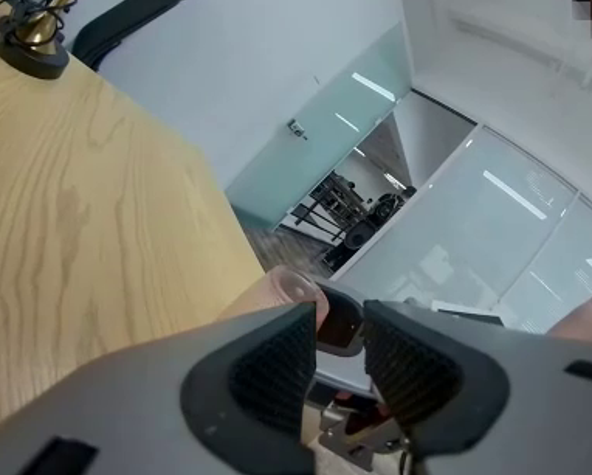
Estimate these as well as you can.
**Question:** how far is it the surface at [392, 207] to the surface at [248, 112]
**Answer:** 171 cm

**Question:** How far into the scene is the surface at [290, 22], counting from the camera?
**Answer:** 112 cm

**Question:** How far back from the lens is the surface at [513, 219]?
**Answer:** 142 cm

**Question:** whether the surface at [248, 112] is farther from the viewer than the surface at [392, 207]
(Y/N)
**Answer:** N

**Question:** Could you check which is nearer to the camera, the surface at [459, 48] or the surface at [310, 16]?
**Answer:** the surface at [310, 16]

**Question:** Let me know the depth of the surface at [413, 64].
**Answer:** 180 cm

